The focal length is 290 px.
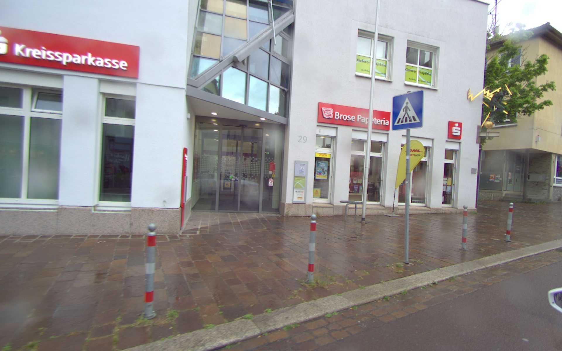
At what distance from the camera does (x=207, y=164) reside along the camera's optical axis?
31.7 feet

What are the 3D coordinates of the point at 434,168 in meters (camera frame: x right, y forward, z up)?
(6.02, 11.49, 0.34)

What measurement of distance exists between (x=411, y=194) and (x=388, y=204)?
6.73ft

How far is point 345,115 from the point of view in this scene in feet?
33.4

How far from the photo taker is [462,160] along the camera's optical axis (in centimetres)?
1190

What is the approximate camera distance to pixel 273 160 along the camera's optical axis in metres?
10.2

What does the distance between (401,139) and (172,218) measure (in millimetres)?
8684

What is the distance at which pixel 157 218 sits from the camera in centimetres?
635

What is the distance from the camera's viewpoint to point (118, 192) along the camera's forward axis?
6659 mm

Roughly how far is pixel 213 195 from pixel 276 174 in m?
2.63

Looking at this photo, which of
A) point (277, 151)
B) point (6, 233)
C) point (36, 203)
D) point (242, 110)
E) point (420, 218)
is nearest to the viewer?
point (6, 233)

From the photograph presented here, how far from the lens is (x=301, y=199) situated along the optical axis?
9801 millimetres

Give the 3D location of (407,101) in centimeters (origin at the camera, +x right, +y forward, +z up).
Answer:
(209, 485, 123)

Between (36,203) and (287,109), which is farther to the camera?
(287,109)

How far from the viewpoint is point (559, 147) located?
67.5ft

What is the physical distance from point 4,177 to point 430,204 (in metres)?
13.1

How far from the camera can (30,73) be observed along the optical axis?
585 cm

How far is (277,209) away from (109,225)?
540cm

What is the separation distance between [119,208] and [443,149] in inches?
520

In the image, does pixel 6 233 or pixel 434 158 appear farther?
pixel 434 158

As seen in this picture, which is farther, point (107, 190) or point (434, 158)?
point (434, 158)

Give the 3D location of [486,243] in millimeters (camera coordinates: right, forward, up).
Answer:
(5025, 7127, -1572)

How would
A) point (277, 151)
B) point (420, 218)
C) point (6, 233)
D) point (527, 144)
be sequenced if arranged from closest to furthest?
point (6, 233)
point (420, 218)
point (277, 151)
point (527, 144)
